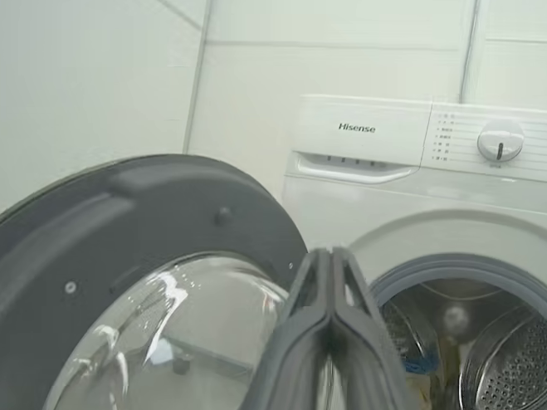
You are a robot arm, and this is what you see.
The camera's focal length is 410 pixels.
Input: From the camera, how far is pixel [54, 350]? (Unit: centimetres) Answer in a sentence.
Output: The camera is 27.2 centimeters from pixel [54, 350].
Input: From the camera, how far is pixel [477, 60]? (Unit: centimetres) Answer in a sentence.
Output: The camera is 93.7 centimeters from pixel [477, 60].
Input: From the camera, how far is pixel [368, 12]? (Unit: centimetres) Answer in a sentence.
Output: The camera is 101.1 centimeters from pixel [368, 12].
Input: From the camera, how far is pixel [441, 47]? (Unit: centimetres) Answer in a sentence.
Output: The camera is 94.2 centimeters from pixel [441, 47].
